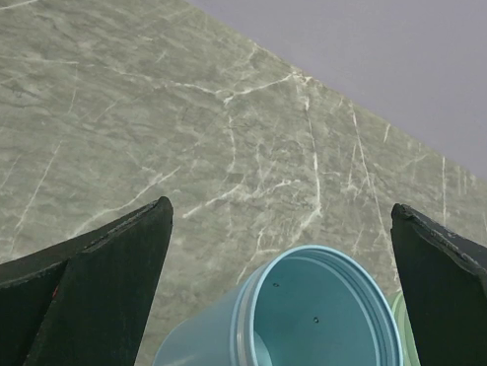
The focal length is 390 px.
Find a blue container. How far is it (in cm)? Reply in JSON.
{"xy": [311, 319], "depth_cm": 28.6}
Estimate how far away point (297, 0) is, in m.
0.562
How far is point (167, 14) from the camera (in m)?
0.520
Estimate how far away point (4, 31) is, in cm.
36.9
